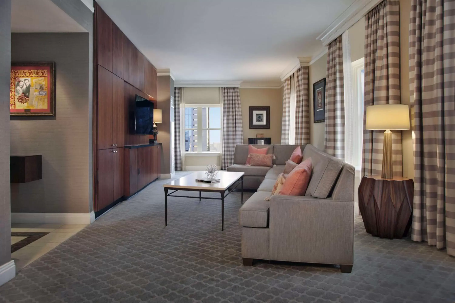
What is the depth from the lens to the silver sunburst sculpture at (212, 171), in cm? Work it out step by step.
Edge pixels: (211, 164), (211, 178)
True size across the view ≈ 19.2 cm
Size in pixels = 178 - 164 = 14 px
Focal length ≈ 270 px
Distance from the camera = focal length * true size / size in pixels = 270 * 19.2 / 14 = 370.3 cm
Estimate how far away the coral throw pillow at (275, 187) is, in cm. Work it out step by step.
Edge pixels: (285, 173), (269, 200)
True size across the view ≈ 30.7 cm
Size in pixels = sqrt((285 - 269)^2 + (200 - 173)^2) = 31 px
Distance from the camera = focal length * true size / size in pixels = 270 * 30.7 / 31 = 267.4 cm
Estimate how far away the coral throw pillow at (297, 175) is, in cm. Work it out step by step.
Edge pixels: (308, 157), (291, 195)
True size across the view ≈ 35.4 cm
Size in pixels = sqrt((308 - 291)^2 + (195 - 157)^2) = 42 px
Distance from the camera = focal length * true size / size in pixels = 270 * 35.4 / 42 = 227.6 cm
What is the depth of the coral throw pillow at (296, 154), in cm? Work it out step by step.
Edge pixels: (300, 146), (291, 161)
True size across the view ≈ 27.5 cm
Size in pixels = sqrt((300 - 291)^2 + (161 - 146)^2) = 17 px
Distance from the camera = focal length * true size / size in pixels = 270 * 27.5 / 17 = 436.8 cm
